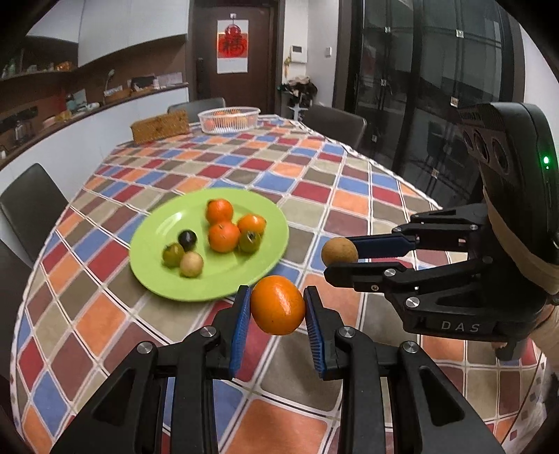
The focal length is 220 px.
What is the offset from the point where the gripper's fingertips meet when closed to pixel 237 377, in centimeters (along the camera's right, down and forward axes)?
(-3.4, 8.7, 2.6)

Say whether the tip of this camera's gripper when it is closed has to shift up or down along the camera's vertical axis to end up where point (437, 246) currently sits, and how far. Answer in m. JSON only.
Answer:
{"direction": "up", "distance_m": 0.028}

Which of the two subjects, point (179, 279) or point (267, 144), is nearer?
point (179, 279)

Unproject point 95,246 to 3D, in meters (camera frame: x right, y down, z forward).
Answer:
(-0.308, 0.014, 0.267)

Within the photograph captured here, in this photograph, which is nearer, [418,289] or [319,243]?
[418,289]

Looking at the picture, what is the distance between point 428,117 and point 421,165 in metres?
0.34

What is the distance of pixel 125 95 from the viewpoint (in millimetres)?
1211

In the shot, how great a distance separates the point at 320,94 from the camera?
1.77m

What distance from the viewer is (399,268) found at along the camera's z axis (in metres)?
0.12

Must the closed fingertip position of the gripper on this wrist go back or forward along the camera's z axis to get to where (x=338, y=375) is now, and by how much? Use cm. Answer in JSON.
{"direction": "back", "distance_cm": 6.4}

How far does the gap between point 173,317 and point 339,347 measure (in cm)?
18.5

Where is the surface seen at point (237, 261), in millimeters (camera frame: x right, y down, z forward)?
(-48, 28, 254)

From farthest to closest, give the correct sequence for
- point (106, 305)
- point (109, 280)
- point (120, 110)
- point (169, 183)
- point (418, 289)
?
point (120, 110) > point (169, 183) > point (109, 280) > point (106, 305) > point (418, 289)

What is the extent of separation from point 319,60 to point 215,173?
203.3cm

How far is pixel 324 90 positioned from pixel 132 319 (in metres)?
2.22

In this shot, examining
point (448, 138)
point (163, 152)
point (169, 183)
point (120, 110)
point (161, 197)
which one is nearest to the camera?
point (161, 197)

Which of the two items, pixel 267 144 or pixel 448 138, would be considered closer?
pixel 267 144

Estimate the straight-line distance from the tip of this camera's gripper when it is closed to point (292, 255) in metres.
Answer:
0.14

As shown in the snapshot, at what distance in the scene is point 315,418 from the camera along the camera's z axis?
129mm

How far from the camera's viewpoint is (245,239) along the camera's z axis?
0.818ft

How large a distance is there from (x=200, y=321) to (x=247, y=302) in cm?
11.7

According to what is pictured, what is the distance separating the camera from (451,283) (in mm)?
85

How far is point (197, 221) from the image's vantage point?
0.31 m

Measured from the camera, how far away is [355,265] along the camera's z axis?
13.4cm

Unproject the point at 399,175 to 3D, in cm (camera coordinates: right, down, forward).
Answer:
(91.3, -46.7, 137.5)

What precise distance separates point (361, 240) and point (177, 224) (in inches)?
10.33

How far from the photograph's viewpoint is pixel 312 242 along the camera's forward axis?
0.29 meters
